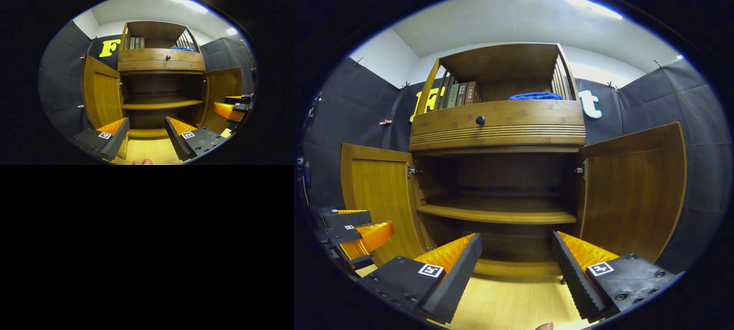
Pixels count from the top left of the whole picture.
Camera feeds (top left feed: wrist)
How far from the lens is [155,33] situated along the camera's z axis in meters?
0.635

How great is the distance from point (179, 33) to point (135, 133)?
120.7 cm

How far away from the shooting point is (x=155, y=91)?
29.89 inches

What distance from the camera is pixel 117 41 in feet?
2.729

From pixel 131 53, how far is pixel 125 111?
417mm

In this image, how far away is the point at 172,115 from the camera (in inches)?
30.01

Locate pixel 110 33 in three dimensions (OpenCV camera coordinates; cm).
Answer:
(-59.5, -94.9, 83.9)

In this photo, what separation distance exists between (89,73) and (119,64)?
0.283 meters

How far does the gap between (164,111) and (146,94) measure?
30.5 centimetres

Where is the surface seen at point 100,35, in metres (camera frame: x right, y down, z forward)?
(-0.785, -0.935, 0.814)

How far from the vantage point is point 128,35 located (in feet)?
1.787

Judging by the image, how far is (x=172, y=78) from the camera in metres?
0.767

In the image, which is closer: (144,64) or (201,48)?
(144,64)

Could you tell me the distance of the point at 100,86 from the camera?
7.05 inches

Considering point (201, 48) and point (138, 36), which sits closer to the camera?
point (138, 36)

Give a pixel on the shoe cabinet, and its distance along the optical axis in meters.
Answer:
(161,66), 0.386 meters

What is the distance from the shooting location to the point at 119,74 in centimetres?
36.4

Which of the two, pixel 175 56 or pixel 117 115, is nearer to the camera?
pixel 117 115
